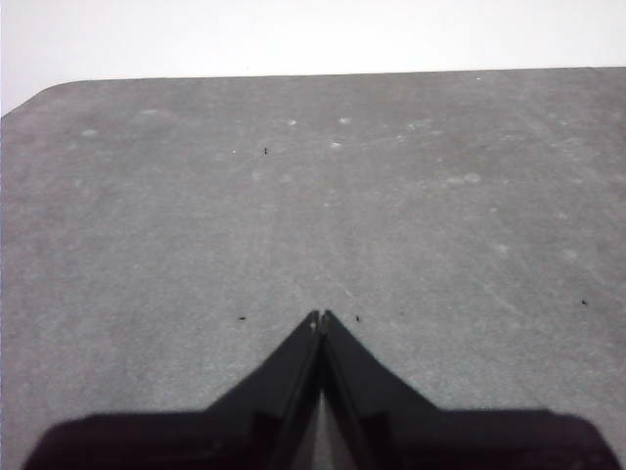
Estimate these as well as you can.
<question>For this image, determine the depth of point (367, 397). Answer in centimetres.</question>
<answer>8.3cm</answer>
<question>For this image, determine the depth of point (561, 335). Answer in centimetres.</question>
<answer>26.3cm</answer>
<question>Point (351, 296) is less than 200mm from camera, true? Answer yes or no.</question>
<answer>No</answer>
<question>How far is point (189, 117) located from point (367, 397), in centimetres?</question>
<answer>52.7cm</answer>
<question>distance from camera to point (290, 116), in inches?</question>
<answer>21.7in</answer>
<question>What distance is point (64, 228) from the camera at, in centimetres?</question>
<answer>35.7cm</answer>
